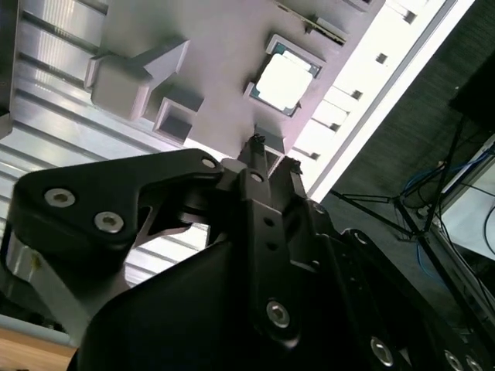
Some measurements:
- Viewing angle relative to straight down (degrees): 33°
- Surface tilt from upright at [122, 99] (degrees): 89°
